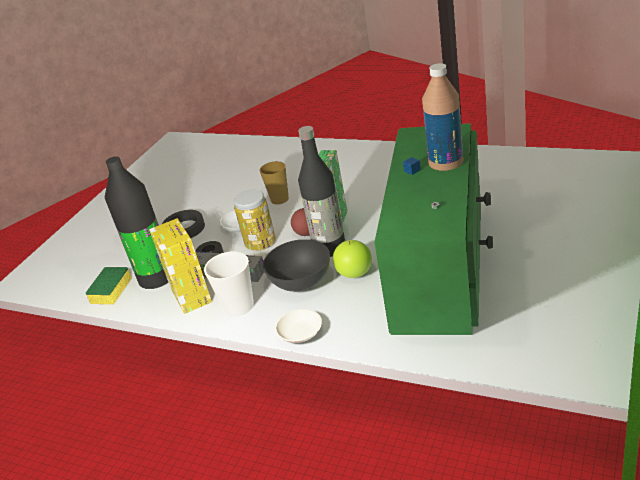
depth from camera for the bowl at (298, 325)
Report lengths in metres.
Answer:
1.48 metres
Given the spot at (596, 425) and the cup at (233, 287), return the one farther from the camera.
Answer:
the spot at (596, 425)
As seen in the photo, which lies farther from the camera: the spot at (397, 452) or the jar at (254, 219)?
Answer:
the spot at (397, 452)
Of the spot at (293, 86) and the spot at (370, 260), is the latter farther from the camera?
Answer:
no
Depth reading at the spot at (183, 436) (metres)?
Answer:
2.57 metres
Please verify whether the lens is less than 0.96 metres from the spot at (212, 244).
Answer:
no
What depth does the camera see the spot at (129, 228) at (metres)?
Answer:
1.58 metres
